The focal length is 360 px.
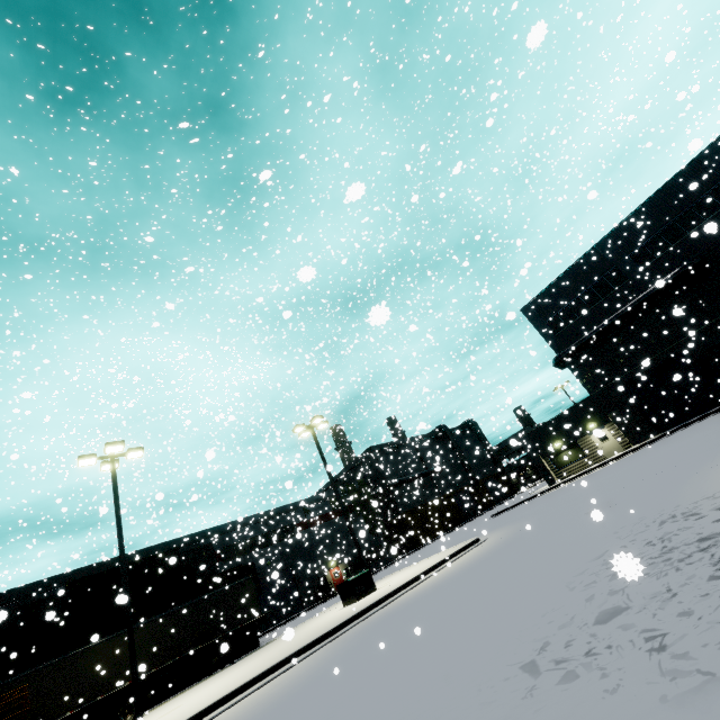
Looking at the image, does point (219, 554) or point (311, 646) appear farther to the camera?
point (219, 554)

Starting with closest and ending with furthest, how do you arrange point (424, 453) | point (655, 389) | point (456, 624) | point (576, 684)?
point (576, 684), point (456, 624), point (655, 389), point (424, 453)

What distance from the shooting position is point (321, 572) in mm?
41375

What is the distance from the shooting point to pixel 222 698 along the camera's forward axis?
9922 mm

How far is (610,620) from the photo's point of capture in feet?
12.9

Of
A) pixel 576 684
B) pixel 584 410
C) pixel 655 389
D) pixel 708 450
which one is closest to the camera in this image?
pixel 576 684

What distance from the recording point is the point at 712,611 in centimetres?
318

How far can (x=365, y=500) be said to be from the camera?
50969mm

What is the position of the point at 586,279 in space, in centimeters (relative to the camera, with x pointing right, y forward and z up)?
(1977, 3139, 701)

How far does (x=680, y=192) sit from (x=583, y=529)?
1191 inches

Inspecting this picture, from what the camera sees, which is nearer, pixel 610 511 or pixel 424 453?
pixel 610 511

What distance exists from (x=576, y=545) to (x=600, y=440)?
90.9 feet

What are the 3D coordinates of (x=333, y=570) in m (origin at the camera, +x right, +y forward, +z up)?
(-3.12, 42.47, -24.88)

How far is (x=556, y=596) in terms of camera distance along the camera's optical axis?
550 cm

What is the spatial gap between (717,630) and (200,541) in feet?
140

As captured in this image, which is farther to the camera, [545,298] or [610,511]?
[545,298]

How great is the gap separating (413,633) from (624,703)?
605cm

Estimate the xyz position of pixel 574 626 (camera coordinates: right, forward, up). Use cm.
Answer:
(253, 425, -314)

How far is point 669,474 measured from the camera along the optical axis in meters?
10.9

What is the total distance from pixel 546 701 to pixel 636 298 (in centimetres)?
3274

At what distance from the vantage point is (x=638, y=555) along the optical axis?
552 centimetres

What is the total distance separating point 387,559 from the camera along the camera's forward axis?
47.1m

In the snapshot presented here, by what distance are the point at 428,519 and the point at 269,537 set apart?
84.1 ft
